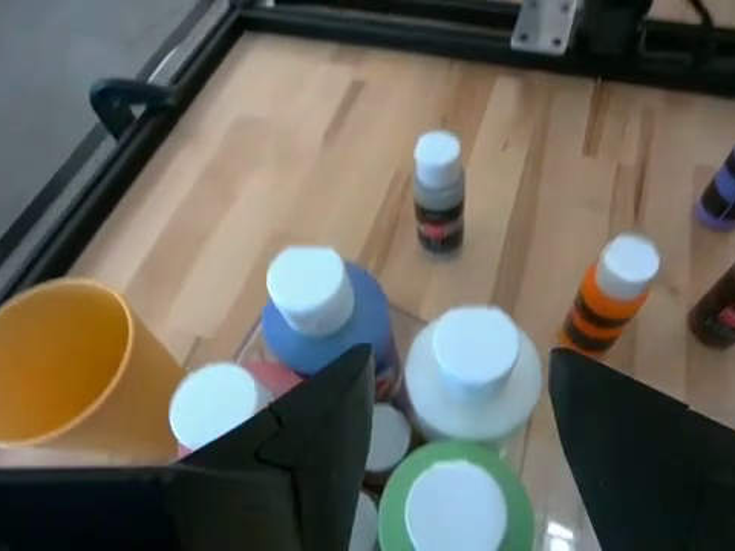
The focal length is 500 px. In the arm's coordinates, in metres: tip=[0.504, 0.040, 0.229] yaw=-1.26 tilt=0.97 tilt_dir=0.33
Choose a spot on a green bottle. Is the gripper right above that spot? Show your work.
Green bottle: at (452, 498)
Spot straight below the gripper: (456, 447)
Error right in the image ≈ -0.002 m
Error up in the image ≈ -0.019 m
Image right, in the arm's axes = (cos(yaw), sin(yaw)) = (cos(-1.26), sin(-1.26)) = (0.306, -0.952)
Image up, in the arm's axes = (-sin(yaw), cos(yaw)) = (0.952, 0.306)
Move = error right × image right + error up × image up = -0.002 × (0.306, -0.952) + (-0.019) × (0.952, 0.306) = (-0.019, -0.004) m
Target = tip + move = (0.504, 0.040) + (-0.019, -0.004) = (0.485, 0.036) m
Length of the move = √((-0.019)² + (-0.004)²) = 0.019 m
Lined up (within 0.02 m)? 0.019 < 0.02, so yes
